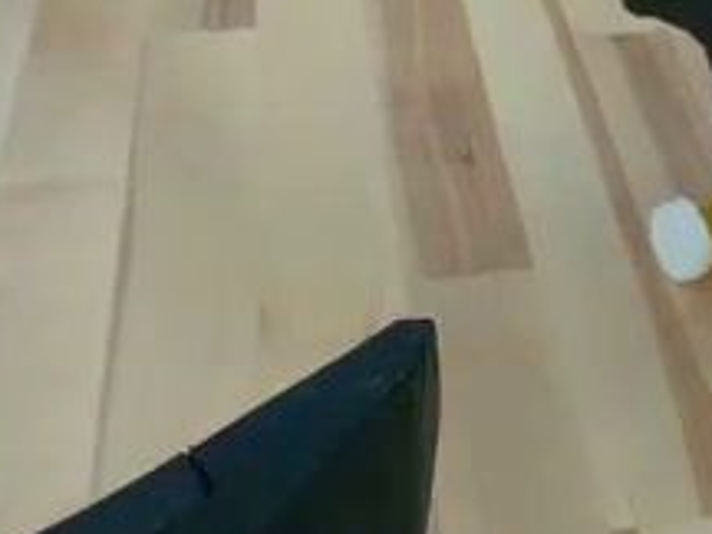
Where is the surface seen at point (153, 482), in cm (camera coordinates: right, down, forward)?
(-1.3, 1.4, 7.7)

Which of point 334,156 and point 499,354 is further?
point 334,156

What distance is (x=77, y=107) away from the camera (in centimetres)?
42.6

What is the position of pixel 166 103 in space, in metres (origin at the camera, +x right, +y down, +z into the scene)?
(-0.069, -0.063, 0.427)

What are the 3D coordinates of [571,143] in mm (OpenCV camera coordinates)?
(84, -48, 407)

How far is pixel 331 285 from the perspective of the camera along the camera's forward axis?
35.9cm

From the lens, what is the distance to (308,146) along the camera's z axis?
0.41 m

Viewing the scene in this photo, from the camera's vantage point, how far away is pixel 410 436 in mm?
95

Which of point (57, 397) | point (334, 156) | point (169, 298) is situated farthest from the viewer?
point (334, 156)

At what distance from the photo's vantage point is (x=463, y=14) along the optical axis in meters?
0.47

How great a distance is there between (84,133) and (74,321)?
3.60 inches

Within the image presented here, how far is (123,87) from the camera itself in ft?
1.43

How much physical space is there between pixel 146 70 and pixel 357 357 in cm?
36.4

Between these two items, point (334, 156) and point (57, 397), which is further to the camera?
point (334, 156)

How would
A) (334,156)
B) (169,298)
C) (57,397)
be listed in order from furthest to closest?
(334,156)
(169,298)
(57,397)

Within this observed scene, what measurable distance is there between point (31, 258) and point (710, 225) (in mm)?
220

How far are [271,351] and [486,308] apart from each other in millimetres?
68

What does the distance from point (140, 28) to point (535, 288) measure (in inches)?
8.35

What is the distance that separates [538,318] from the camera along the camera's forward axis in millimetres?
345

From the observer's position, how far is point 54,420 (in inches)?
12.87

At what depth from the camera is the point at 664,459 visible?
0.30m

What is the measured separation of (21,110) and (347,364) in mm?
356
